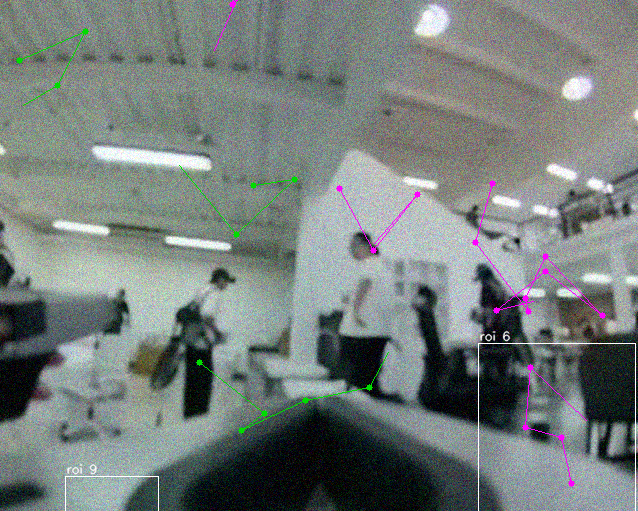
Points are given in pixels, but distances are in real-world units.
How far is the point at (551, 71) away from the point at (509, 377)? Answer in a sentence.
That's roughly 6.62 m.

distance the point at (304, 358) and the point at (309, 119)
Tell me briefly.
Roughly 2.37 m.

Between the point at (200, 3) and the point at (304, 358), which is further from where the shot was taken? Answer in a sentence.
The more distant is the point at (304, 358).

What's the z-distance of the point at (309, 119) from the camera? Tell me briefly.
Approximately 2.64 m.

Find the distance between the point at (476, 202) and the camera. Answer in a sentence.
The camera is 7.95 m from the point at (476, 202).

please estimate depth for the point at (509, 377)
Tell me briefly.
Around 2.26 m.

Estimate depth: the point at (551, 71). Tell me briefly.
Around 5.12 m.

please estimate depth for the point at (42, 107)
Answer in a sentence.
The camera is 2.29 m from the point at (42, 107).

